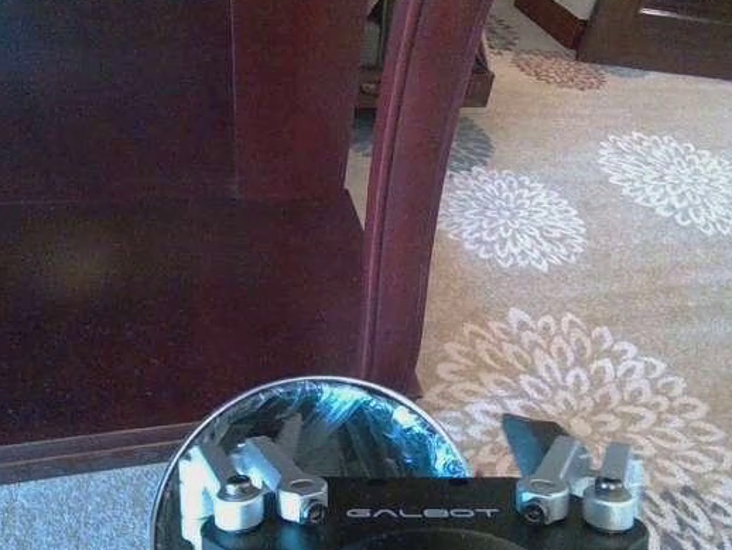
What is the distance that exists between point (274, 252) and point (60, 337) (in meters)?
0.303

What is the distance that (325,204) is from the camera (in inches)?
36.47

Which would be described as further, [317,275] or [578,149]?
[578,149]

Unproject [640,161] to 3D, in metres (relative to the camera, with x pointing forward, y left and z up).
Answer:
(1.367, -0.682, 0.280)

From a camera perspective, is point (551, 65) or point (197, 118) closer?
point (197, 118)

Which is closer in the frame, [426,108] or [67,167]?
[426,108]

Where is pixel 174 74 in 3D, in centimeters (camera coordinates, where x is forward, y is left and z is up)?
(76.0, 25.8, 27.0)

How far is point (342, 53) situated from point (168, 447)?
572mm

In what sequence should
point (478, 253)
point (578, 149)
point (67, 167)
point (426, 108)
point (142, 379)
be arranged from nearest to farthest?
point (426, 108) < point (142, 379) < point (67, 167) < point (478, 253) < point (578, 149)

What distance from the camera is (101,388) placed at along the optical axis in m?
0.631

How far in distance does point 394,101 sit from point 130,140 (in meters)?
0.483

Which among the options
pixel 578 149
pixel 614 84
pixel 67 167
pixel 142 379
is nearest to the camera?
pixel 142 379

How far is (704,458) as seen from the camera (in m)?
0.748

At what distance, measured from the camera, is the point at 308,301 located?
2.516ft

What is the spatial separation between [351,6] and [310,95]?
13.3 cm

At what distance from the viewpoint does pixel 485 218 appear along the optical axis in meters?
1.094

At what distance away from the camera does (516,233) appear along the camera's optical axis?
1073 millimetres

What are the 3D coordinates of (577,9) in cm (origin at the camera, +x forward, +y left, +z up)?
(182.4, -69.1, 86.8)

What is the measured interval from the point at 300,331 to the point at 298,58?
381mm

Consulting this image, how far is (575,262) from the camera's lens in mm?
1031

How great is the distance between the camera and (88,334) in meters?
0.682

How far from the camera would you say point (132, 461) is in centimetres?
62.1

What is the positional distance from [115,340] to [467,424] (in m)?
0.466
